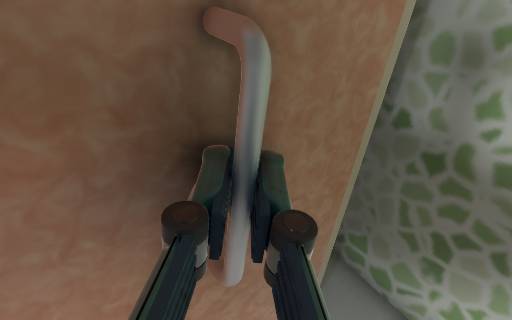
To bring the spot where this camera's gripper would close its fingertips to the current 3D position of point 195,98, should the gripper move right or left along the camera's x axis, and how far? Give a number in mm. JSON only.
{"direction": "left", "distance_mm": 19}

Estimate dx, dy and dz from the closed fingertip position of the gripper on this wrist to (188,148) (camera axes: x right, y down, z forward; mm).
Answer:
(-24, -17, 6)

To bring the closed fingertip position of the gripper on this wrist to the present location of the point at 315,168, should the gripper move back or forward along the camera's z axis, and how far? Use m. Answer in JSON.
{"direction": "forward", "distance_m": 0.073}

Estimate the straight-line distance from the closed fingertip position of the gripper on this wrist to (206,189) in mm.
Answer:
26

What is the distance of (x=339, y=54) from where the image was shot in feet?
0.56

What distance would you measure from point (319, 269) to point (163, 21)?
0.836 ft

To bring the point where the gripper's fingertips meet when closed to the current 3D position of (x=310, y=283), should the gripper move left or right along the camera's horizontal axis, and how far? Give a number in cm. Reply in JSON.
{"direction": "right", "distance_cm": 2.1}

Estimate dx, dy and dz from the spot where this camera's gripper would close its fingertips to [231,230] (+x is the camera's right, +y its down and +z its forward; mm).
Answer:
(-4, 18, 1)

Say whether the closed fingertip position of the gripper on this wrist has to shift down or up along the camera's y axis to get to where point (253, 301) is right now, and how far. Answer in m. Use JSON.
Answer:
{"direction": "down", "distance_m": 0.099}

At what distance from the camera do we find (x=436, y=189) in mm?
289

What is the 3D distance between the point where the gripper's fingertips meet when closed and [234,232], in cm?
1.9

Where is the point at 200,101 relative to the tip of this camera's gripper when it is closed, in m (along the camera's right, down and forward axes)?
(-0.017, -0.037, -0.002)

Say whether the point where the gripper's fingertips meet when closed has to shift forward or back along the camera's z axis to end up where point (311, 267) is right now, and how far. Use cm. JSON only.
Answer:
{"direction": "back", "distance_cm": 3.8}

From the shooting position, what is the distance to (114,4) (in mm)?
99

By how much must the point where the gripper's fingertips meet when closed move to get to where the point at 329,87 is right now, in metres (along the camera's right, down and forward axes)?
(0.047, -0.053, 0.042)

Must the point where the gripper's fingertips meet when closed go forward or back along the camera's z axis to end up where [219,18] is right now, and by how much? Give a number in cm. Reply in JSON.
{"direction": "back", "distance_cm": 2.6}

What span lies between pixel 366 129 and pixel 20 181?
0.20 meters

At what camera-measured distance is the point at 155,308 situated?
0.07 metres

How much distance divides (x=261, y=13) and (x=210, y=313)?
193 mm

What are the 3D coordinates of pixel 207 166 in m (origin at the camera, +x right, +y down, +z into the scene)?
(-0.019, 0.003, 0.126)
